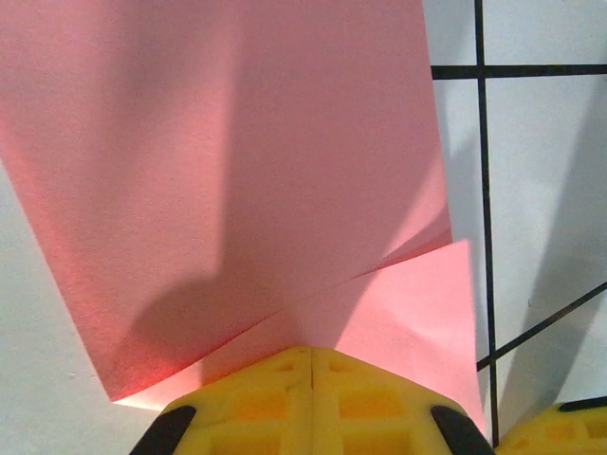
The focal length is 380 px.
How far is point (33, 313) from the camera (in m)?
0.065
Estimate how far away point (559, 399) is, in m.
0.169
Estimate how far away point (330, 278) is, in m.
0.097
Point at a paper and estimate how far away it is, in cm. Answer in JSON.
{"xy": [218, 161], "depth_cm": 7.9}
